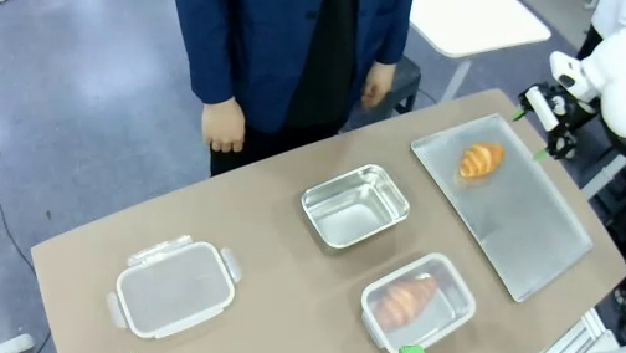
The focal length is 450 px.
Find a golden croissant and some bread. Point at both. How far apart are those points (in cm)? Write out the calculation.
Golden croissant: at (406, 298), depth ≈ 77.3 cm
Bread: at (483, 157), depth ≈ 89.1 cm
Offset in the image plane ≈ 35.8 cm
Depth offset = 89.1 − 77.3 = 11.8 cm
Distance = √(offset in the image plane² + depth offset²) = √(35.8² + 11.8²) = 37.7 cm
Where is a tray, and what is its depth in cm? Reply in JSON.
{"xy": [522, 221], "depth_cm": 88.1}
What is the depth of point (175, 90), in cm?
212.7
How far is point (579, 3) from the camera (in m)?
3.182
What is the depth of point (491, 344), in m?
0.754
